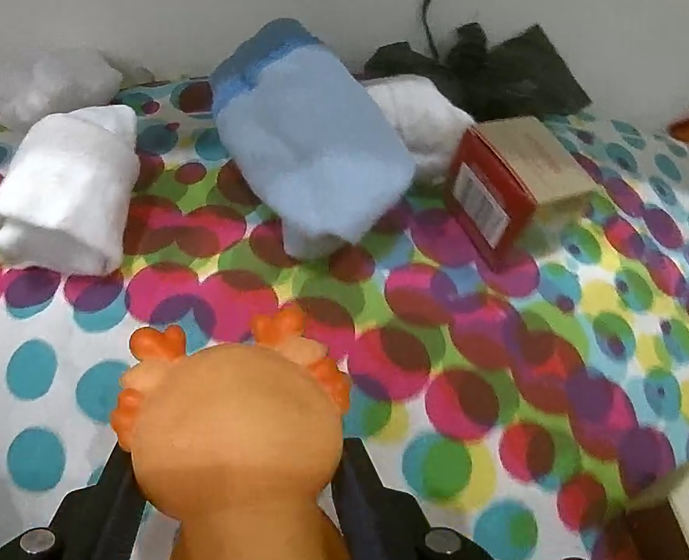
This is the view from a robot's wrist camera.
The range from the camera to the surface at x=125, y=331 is 17cm.
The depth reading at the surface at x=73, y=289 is 17cm.
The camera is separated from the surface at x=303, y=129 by 18cm.
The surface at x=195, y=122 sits 24cm from the camera.
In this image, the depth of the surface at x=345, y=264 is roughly 19cm.
